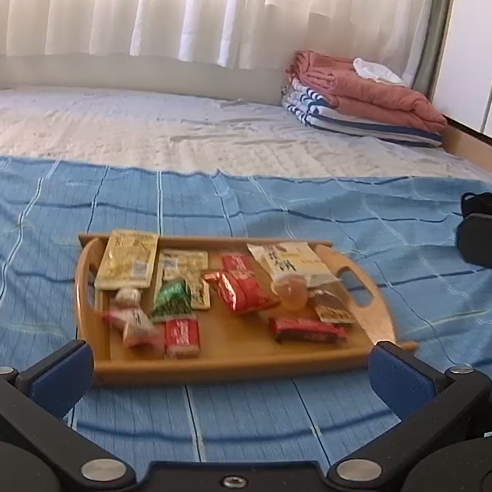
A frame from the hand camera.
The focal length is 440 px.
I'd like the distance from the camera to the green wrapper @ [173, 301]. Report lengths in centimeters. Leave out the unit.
46
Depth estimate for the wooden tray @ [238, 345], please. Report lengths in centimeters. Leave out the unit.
45
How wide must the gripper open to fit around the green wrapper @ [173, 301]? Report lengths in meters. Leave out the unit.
0.04
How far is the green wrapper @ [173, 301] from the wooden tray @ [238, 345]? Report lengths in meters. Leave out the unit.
0.08
